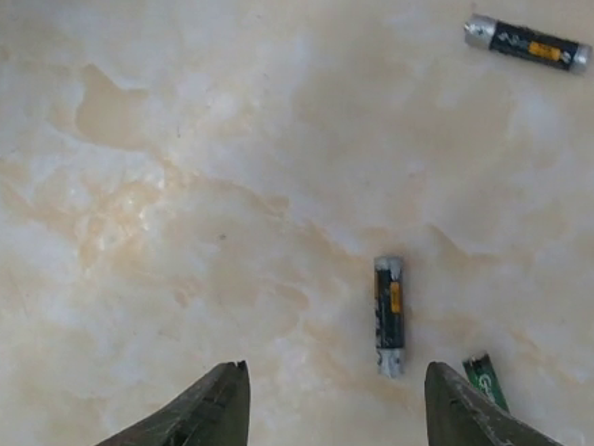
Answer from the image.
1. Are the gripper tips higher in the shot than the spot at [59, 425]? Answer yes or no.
yes
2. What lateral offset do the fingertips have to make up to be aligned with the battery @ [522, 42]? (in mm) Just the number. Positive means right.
63
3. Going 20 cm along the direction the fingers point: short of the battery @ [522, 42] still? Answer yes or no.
no
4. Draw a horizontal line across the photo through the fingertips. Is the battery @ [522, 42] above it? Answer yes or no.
yes
